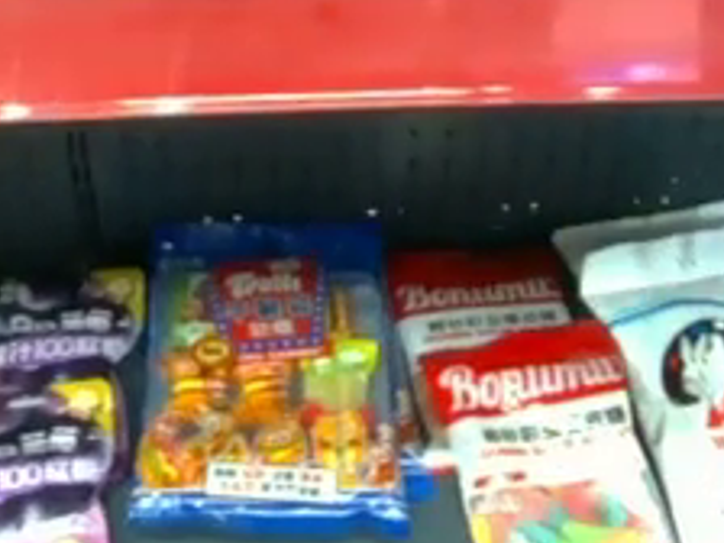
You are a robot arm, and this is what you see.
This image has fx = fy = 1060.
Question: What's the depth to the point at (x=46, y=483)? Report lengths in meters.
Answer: 0.628 m from the camera.

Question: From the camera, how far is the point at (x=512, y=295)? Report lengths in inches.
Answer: Around 29.3 in.

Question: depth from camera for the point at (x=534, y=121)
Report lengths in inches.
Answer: Around 29.6 in.

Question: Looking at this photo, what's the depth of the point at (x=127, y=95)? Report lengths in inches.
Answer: About 11.8 in.

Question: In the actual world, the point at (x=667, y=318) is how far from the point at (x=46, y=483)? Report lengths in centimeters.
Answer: My estimate is 40.4 cm.

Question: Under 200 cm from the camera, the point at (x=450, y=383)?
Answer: Yes.

